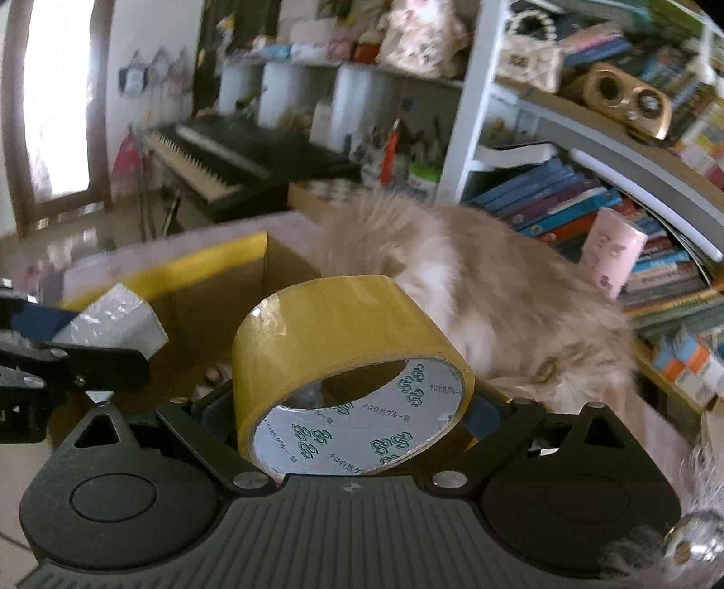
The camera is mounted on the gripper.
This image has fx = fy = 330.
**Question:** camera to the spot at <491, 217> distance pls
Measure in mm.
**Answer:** 406

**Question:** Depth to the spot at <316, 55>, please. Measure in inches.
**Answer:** 30.5

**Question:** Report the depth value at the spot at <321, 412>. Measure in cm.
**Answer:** 13.7

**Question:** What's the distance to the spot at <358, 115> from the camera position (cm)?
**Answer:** 82.6

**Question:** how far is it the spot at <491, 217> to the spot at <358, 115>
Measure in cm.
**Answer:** 60.0

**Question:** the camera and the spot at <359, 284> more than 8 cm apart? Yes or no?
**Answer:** Yes

